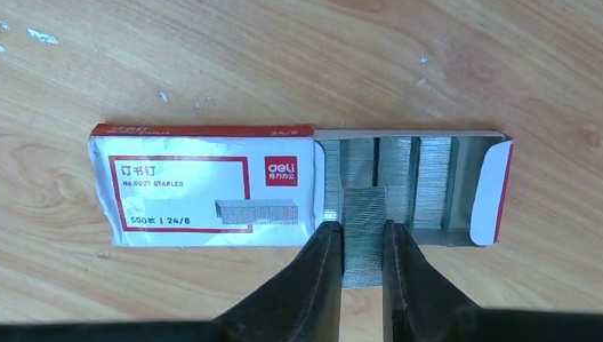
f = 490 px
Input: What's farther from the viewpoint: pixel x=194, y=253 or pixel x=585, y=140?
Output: pixel x=194, y=253
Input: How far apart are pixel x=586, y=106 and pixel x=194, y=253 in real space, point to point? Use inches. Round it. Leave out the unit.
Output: 6
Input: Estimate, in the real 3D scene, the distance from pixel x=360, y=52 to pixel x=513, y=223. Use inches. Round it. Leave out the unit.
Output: 3
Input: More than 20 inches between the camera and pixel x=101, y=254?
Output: Nope.
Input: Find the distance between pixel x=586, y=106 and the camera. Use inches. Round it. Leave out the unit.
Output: 6
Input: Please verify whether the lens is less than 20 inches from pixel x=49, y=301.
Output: Yep.
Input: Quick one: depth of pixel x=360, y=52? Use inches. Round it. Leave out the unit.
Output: 6
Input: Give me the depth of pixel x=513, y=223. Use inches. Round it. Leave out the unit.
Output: 7
